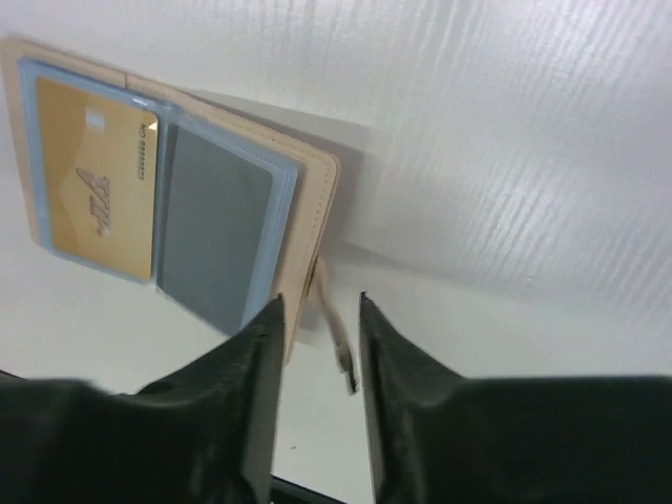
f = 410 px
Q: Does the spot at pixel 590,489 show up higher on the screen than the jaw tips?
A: no
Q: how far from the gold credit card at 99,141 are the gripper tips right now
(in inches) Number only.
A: 4.7
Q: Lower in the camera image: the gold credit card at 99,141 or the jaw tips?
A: the jaw tips
